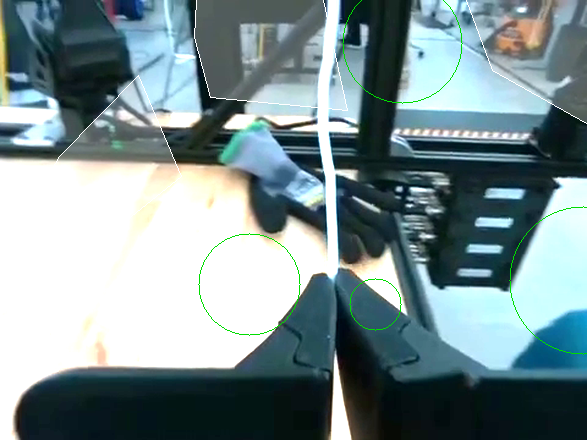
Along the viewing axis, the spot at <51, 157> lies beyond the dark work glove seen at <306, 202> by 0.088 m.
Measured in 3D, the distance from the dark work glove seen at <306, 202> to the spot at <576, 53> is 3.913 m.
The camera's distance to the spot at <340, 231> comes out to 0.361 m.
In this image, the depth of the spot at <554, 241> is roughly 1.577 m.
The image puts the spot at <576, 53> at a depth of 3.236 m.
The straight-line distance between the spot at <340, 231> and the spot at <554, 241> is 1.584 m.
